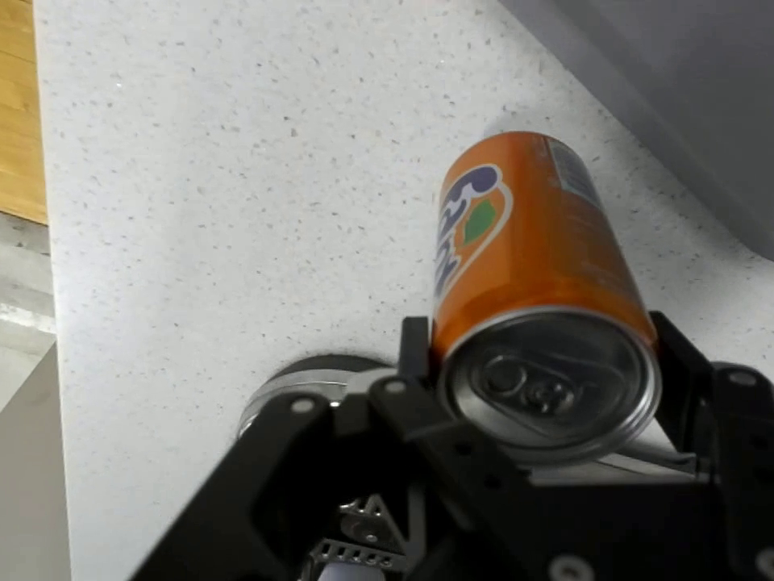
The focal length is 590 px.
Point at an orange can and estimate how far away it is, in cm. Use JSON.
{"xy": [543, 341], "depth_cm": 14.4}
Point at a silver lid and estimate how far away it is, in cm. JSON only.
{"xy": [550, 378], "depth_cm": 14.8}
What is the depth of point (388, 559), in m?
0.420
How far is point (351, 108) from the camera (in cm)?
25.2
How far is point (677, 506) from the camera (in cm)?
8.8
